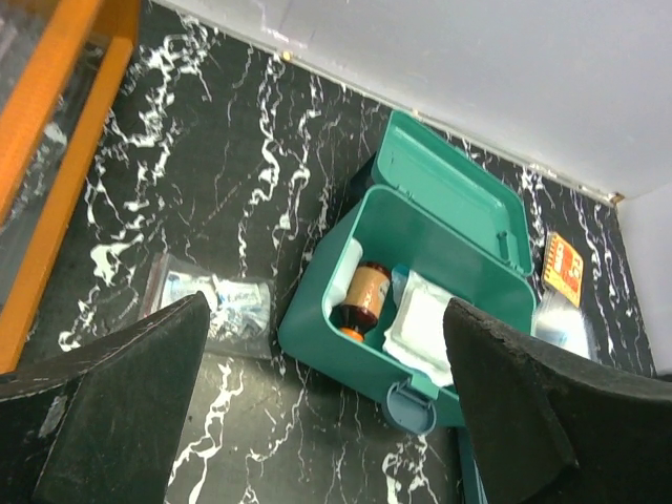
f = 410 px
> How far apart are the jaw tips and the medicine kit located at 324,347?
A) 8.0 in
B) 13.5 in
A
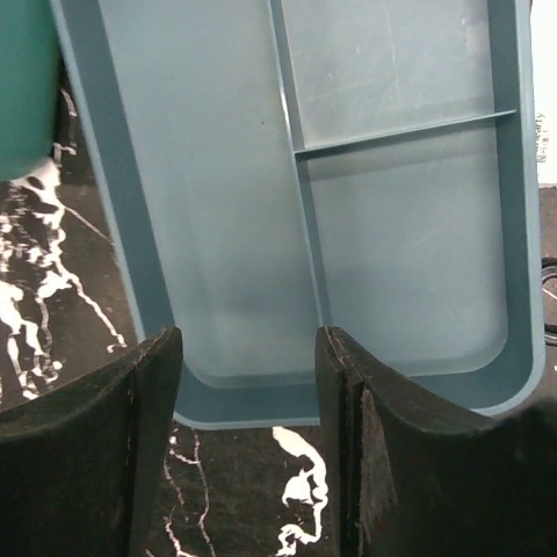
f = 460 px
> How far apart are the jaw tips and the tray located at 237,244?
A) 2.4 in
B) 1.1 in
A
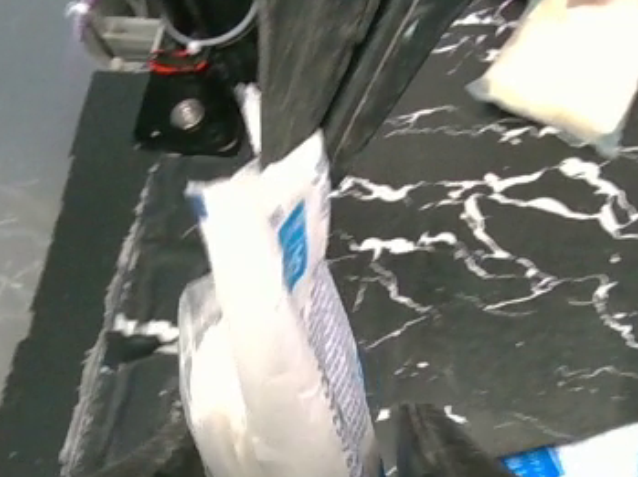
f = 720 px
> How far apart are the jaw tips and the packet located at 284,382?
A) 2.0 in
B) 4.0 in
A
